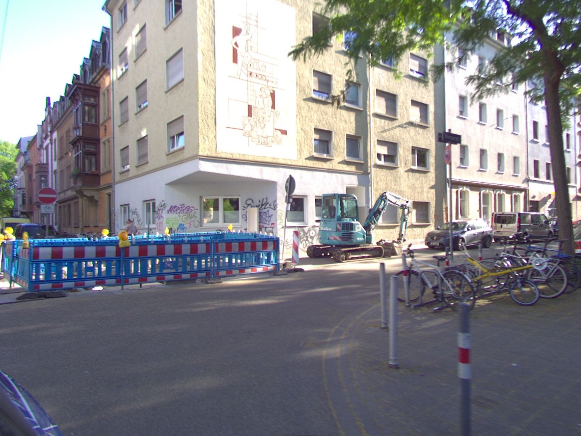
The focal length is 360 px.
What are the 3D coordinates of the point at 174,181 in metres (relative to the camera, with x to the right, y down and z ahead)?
(-4.90, -1.52, 15.63)

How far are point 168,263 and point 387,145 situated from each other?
1460 centimetres

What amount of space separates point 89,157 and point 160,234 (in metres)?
11.9

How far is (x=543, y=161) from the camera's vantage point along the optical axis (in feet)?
104

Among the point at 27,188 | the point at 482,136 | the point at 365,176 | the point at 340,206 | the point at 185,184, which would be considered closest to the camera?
the point at 340,206

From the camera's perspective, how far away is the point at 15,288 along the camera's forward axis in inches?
348

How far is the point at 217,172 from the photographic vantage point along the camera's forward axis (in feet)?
46.6

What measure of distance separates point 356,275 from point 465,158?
1695cm

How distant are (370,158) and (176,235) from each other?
34.3 ft

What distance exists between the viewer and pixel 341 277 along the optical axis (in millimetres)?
11698

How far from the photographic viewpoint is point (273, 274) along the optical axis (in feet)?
35.1

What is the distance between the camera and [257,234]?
15709mm

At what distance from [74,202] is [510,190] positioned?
35.4m

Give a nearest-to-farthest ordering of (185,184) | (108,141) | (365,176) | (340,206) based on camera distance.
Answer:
(340,206), (185,184), (365,176), (108,141)

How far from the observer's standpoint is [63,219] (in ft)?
119

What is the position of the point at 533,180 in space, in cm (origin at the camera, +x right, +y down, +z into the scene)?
(2114, -316, 3046)

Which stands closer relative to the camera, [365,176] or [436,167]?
[365,176]

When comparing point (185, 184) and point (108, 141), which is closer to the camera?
point (185, 184)

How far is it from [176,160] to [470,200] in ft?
63.9

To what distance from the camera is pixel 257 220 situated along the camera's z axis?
15.7m

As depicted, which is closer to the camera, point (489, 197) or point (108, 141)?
point (108, 141)

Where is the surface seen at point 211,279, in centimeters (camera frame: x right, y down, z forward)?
(-251, 189, 1165)

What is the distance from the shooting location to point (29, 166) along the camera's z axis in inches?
2264
